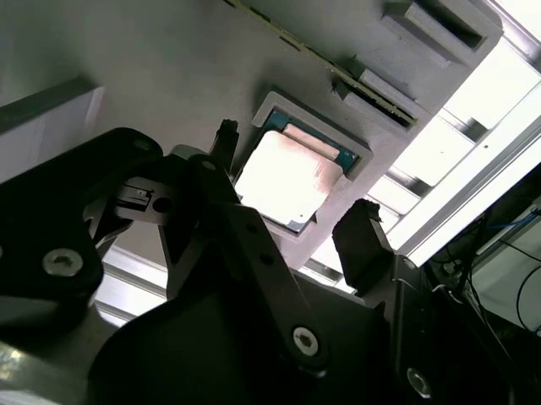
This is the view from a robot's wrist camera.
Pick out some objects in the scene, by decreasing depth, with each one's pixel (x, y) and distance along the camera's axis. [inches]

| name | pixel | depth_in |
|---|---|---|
| gray rectangular block | [360, 72] | 5.8 |
| gray rectangular block | [447, 31] | 4.8 |

